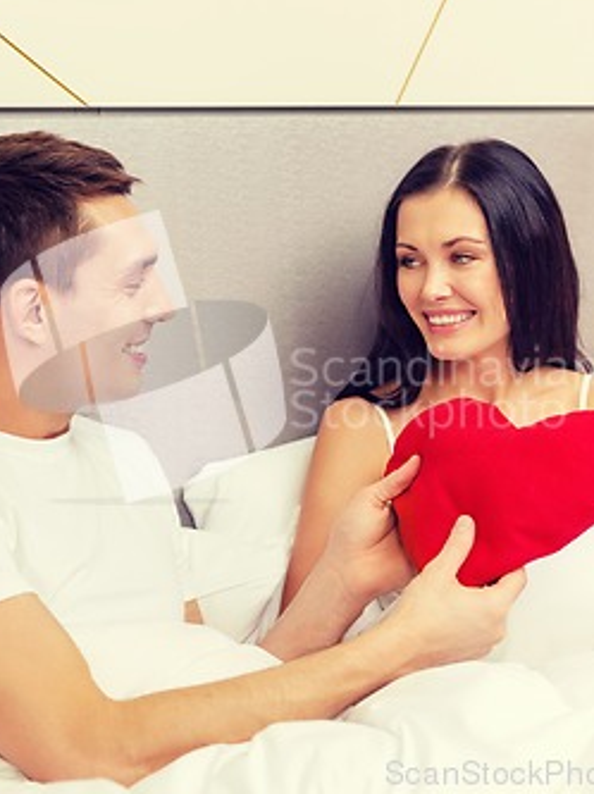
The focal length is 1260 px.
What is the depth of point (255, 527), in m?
1.668
